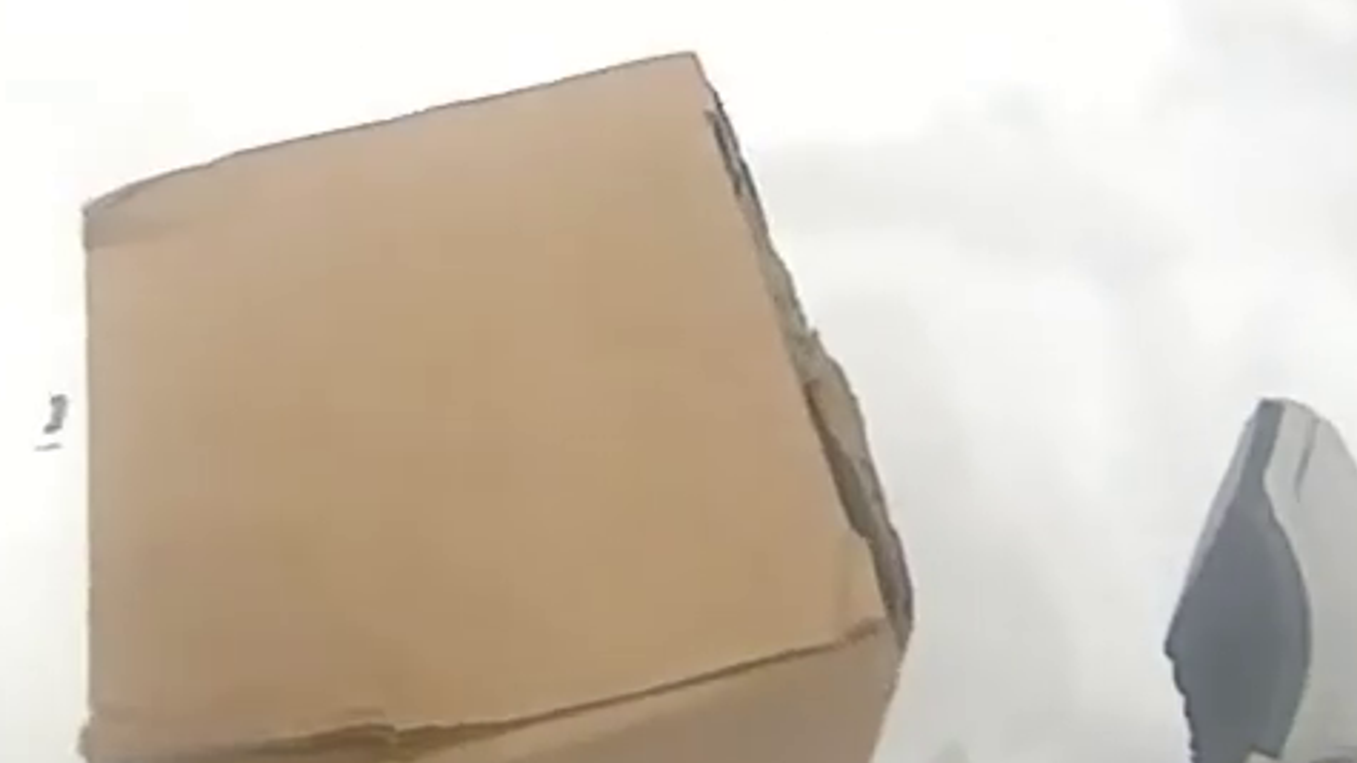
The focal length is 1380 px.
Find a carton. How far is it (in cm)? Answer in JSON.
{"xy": [484, 515], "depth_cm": 14.2}
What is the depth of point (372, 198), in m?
0.167
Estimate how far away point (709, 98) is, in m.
0.172
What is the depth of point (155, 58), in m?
0.301
